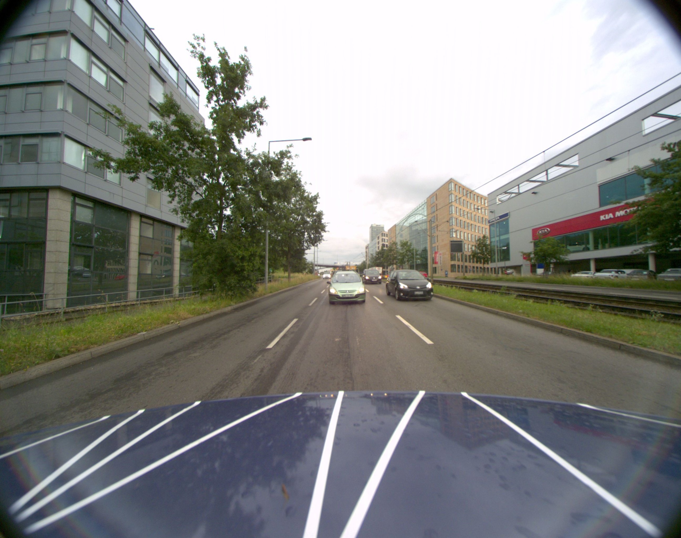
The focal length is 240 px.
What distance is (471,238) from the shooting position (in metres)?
76.1

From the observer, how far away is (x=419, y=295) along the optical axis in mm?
11293

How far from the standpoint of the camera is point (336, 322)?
7787 millimetres

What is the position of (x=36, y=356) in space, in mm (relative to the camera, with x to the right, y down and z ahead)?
(-5329, 1477, 4171)

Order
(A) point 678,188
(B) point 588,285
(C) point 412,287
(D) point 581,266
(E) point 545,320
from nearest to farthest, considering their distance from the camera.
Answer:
(E) point 545,320
(C) point 412,287
(A) point 678,188
(B) point 588,285
(D) point 581,266

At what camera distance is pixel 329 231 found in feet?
89.7

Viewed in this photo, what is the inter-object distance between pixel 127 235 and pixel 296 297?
16.3m

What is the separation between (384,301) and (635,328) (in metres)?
8.10

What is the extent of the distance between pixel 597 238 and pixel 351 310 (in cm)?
5356

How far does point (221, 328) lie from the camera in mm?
7341

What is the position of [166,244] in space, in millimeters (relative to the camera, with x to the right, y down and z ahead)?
(-17598, -2756, 23956)

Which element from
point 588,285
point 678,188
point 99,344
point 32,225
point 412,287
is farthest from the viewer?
point 588,285

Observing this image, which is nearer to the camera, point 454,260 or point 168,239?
point 168,239

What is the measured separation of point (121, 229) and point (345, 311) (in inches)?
822

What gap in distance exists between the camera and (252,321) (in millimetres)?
8130

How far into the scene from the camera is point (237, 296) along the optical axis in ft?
37.1

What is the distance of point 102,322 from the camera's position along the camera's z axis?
7144 mm

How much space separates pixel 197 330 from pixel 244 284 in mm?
4950

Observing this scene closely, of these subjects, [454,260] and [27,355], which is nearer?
[27,355]

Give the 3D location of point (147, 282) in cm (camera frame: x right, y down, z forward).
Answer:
(-1769, 99, 2180)

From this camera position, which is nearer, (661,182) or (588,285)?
(661,182)

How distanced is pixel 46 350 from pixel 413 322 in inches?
339

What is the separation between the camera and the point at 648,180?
17.7 meters
